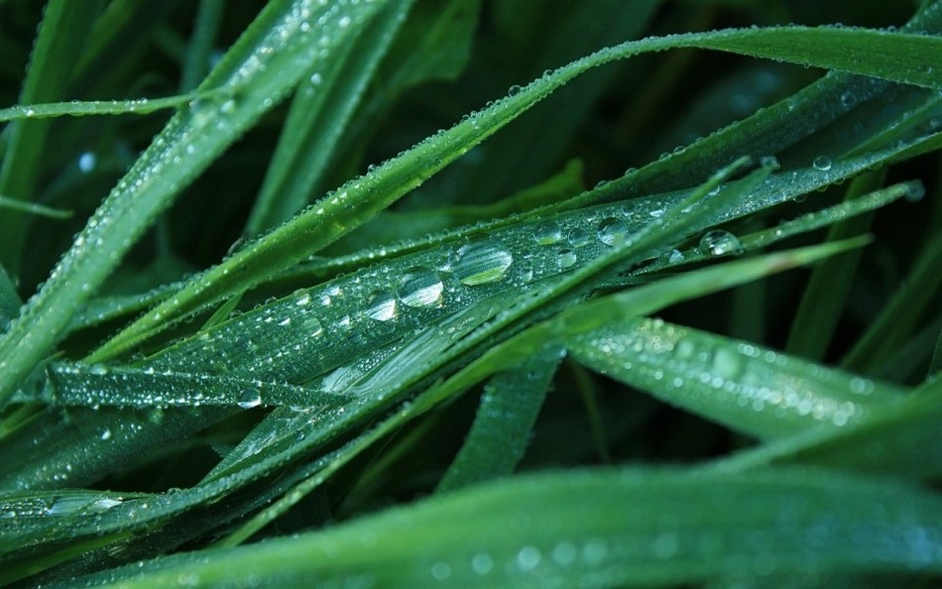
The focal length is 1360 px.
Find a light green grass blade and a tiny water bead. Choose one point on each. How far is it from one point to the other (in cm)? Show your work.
Light green grass blade: pixel (729, 378), depth ~ 8.2 cm
Tiny water bead: pixel (481, 262), depth ~ 9.9 cm
Difference in the image plane ~ 1.7 cm
Depth difference = 9.9 - 8.2 = 1.7 cm
Distance = sqrt(difference in the image plane**2 + depth difference**2) = sqrt(1.7**2 + 1.7**2) = 2.4 cm
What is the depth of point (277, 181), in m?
0.12
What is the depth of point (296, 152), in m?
0.12
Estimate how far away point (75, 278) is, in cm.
9.5
